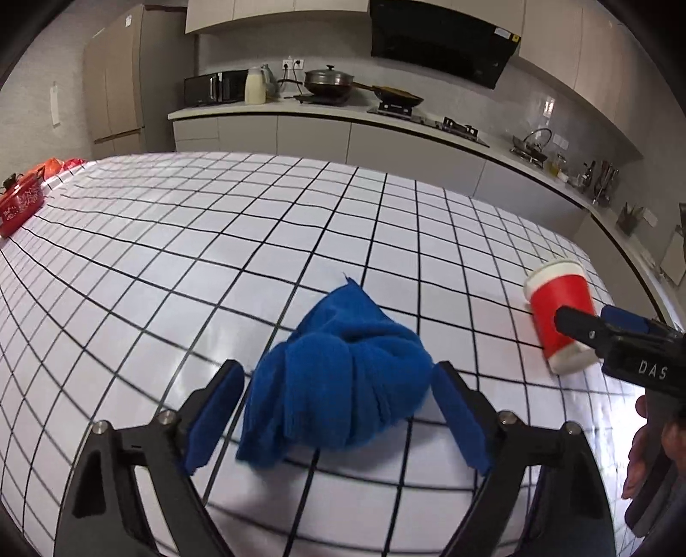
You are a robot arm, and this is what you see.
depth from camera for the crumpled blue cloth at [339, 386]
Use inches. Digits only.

4.0

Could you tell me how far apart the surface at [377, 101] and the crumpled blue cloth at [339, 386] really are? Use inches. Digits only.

76.9

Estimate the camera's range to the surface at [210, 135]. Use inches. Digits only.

53.8

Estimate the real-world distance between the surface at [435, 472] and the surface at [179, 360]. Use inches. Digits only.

6.4

